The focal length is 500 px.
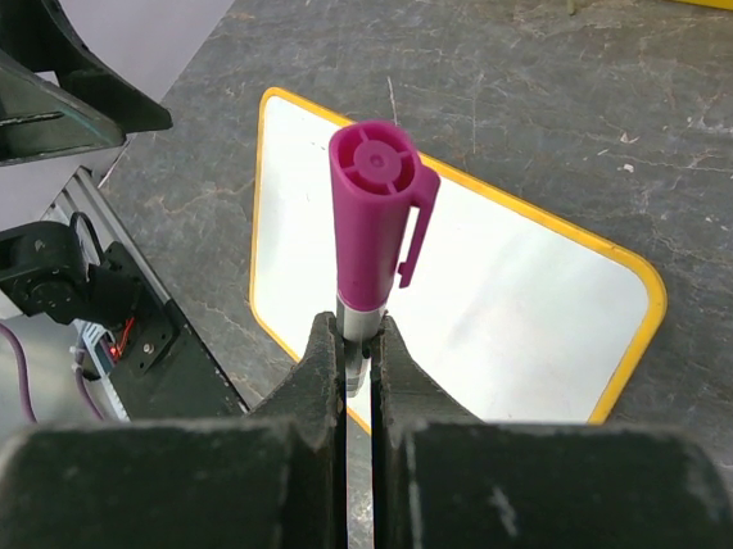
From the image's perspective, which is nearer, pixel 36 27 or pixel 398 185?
pixel 398 185

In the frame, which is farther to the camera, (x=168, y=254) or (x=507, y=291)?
(x=168, y=254)

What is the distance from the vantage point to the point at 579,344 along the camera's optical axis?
0.23 metres

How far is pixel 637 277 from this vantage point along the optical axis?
0.660 feet

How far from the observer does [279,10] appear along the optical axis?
64.3 centimetres

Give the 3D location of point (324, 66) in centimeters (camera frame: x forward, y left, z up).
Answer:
(56.5, 4.8, 23.7)

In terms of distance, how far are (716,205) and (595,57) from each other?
0.520ft

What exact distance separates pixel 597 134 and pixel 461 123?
0.382 ft

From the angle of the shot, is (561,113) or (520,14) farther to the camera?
(520,14)

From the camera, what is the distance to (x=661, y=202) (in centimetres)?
34.3

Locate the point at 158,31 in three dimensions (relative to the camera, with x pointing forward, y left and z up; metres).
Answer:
(0.734, 0.309, 0.362)

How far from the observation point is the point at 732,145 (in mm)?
332

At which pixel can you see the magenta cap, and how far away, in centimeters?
(376, 213), 6.7 centimeters

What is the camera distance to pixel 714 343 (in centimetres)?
30.4

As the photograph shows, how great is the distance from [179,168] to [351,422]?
415 millimetres

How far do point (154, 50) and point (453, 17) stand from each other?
48.6 centimetres

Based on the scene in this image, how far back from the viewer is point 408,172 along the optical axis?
66mm

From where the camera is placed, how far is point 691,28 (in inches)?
14.55
